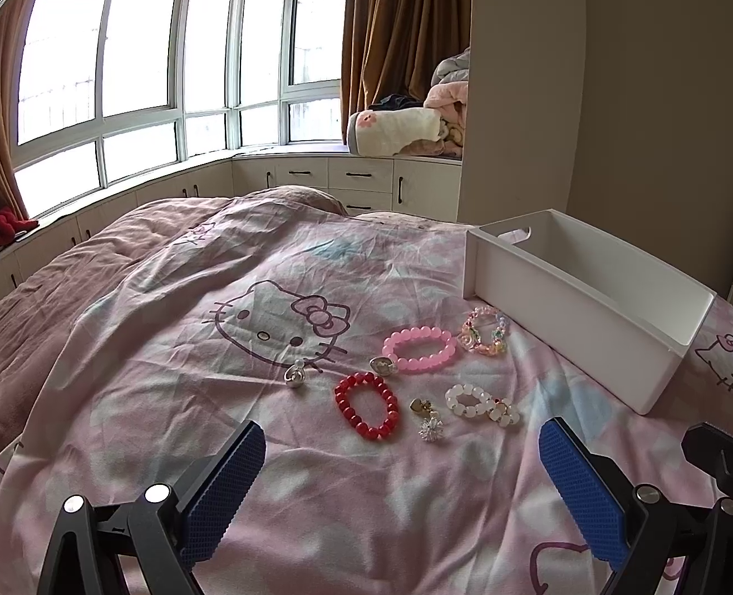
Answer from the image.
please estimate depth for the bin at pixel <562, 300>
Report lengths in millimetres. Tell me briefly. The z-distance from the camera to the bin at pixel <562, 300> is 308 millimeters.
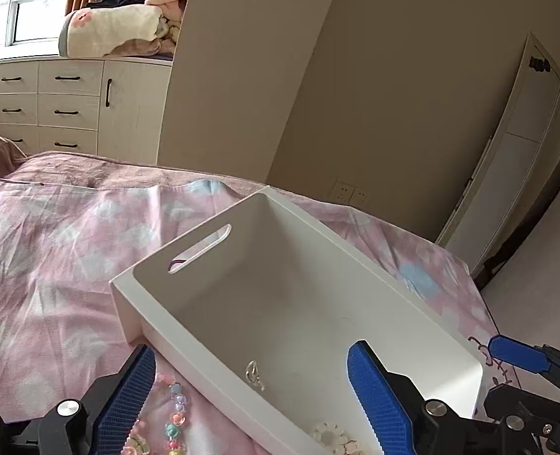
please estimate depth for the white bin at pixel <146, 296>
Report lengths in millimetres. Tell me briefly. The z-distance from the camera to the white bin at pixel <146, 296> is 185 millimeters.
